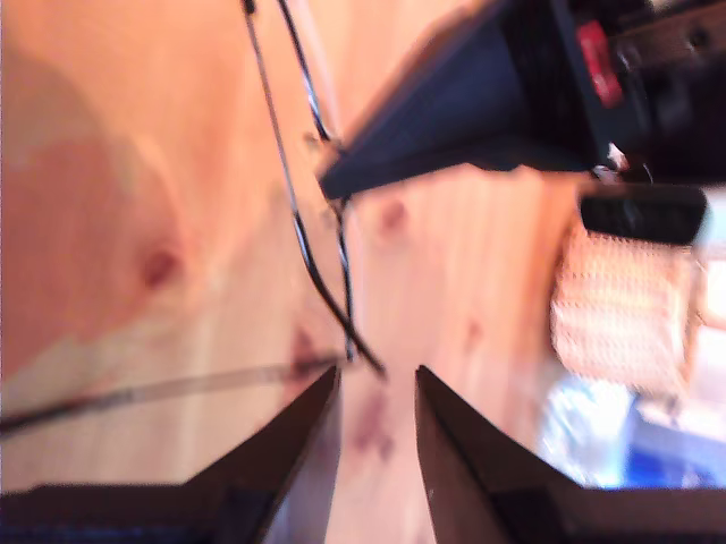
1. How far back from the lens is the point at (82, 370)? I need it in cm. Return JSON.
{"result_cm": 18.7}
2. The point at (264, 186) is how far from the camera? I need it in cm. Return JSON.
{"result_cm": 24.0}
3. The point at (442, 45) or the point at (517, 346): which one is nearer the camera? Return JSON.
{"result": "point at (442, 45)"}
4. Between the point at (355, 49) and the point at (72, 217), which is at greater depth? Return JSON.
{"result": "point at (355, 49)"}
